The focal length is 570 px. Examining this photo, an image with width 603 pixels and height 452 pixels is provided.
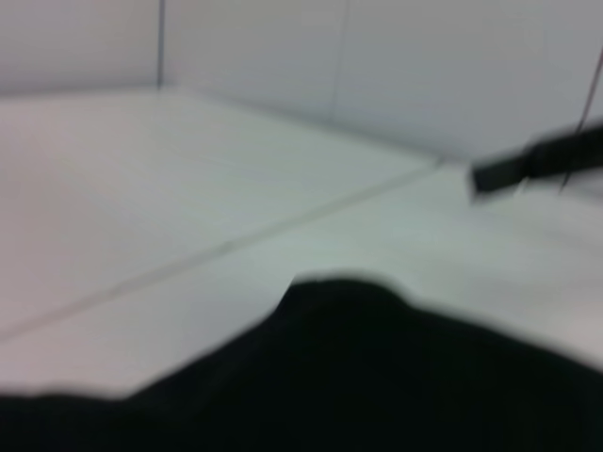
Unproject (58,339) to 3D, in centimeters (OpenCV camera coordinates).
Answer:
(-14.8, 6.9, 36.3)

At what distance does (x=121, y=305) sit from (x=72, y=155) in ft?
1.257

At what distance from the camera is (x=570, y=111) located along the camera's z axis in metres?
0.778

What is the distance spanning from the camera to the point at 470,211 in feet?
2.360

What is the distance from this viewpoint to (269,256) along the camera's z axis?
0.516 m

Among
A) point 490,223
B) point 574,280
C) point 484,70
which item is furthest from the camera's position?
point 484,70

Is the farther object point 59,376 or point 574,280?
point 574,280

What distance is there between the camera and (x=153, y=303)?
1.364 ft

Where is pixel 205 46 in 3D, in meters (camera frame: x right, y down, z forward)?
(-0.165, -0.340, 1.073)

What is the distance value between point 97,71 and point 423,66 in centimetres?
58.2

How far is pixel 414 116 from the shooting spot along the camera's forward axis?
899 mm

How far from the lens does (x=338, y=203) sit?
681 mm

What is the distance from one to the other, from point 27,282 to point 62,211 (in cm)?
14.6

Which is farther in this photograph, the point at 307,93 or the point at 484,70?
the point at 307,93

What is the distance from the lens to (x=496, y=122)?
835 millimetres

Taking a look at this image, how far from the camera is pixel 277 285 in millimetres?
464

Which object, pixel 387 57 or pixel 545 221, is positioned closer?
pixel 545 221

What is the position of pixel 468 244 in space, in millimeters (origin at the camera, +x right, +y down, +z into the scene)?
(184, 16, 610)

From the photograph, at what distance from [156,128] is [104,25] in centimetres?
27.3

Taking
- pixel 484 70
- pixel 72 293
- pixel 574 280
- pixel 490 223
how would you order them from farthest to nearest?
1. pixel 484 70
2. pixel 490 223
3. pixel 574 280
4. pixel 72 293

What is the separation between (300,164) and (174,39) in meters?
0.455

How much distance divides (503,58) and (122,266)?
613 millimetres

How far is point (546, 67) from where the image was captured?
78.1 centimetres
